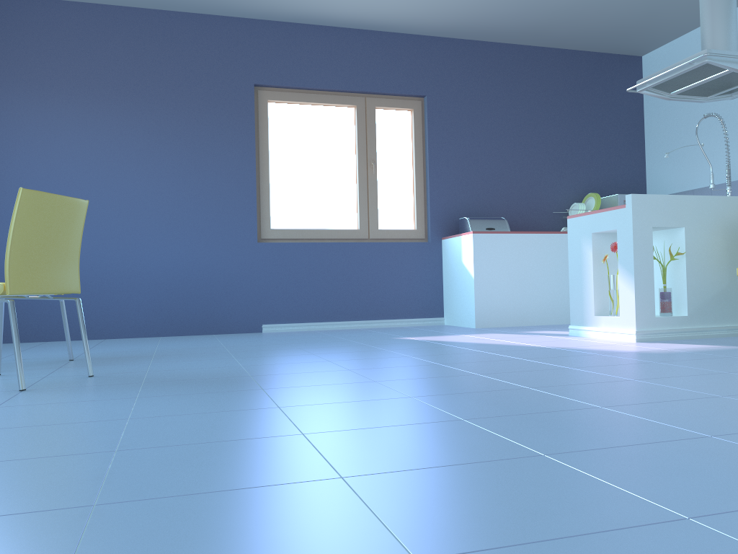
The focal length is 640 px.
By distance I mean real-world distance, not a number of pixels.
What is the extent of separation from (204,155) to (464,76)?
2363 millimetres

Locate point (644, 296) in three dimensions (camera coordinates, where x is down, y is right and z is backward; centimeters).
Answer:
(10, 149, -346)

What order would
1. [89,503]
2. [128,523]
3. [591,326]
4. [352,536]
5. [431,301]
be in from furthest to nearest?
[431,301] > [591,326] > [89,503] > [128,523] > [352,536]

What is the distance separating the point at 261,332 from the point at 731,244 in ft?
10.8

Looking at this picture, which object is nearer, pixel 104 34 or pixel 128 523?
pixel 128 523

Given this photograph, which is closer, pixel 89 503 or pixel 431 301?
pixel 89 503

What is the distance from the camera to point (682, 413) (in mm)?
1539

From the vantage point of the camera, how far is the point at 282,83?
16.9 feet

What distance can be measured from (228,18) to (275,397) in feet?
13.2

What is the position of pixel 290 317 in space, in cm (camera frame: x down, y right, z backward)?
(33, -63, -512)

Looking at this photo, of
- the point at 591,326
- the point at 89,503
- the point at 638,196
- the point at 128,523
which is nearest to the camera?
the point at 128,523

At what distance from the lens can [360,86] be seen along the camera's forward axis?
17.5ft

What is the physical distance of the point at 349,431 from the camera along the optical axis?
1.44 m

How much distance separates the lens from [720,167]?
17.4 feet

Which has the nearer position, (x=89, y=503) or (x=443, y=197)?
(x=89, y=503)

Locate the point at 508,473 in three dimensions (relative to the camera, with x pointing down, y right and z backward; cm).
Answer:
(33, 24, -108)

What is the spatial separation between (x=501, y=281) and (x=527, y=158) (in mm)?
1411

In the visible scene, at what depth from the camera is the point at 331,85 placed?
17.3ft

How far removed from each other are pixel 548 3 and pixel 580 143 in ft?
4.70

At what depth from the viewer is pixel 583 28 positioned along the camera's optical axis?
17.9ft

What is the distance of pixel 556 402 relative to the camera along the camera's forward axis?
1.73m

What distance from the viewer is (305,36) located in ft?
17.1

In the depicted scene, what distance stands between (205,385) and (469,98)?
4.19 meters
